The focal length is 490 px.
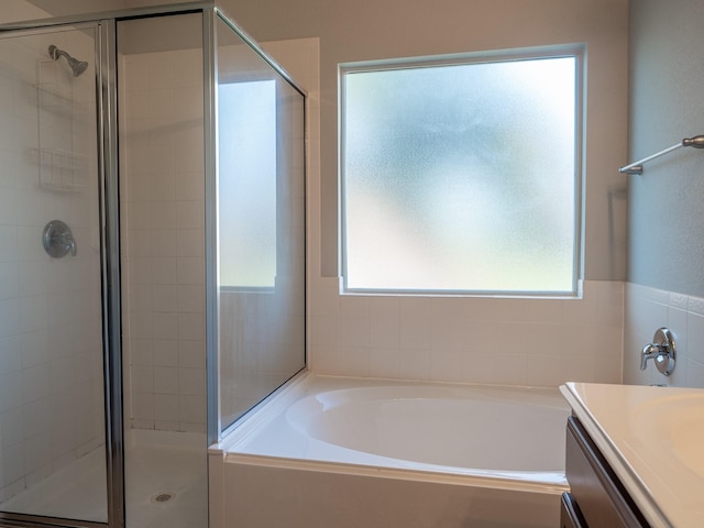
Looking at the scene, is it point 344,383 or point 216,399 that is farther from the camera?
point 344,383

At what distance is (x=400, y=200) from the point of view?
2543 millimetres

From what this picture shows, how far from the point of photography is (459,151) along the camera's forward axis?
8.09 feet

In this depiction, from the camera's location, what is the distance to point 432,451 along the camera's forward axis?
7.20 ft

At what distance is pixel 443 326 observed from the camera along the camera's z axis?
243 cm

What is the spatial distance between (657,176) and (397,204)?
1.15 meters

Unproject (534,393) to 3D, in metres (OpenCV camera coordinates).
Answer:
(0.86, 0.61, 2.29)

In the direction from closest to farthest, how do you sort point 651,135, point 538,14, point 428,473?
point 428,473
point 651,135
point 538,14

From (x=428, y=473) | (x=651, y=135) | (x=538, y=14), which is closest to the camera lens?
(x=428, y=473)

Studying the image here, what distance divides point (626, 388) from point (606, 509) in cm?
36

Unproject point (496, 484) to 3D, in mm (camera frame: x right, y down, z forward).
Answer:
(439, 670, 1481)

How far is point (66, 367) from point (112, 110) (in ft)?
3.83

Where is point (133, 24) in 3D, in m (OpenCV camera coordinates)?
(-0.83, -0.91, 1.85)

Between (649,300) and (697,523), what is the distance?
1.60 meters

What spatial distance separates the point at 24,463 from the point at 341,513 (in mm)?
1460

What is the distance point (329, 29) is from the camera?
2494 mm

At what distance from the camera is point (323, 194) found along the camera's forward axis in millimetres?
2545

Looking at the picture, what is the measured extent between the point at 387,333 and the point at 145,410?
129cm

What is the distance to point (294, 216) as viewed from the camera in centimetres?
241

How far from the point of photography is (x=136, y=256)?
2.33 meters

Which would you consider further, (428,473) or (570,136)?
(570,136)

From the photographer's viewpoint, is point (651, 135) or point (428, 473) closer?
point (428, 473)

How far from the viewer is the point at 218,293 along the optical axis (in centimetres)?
171
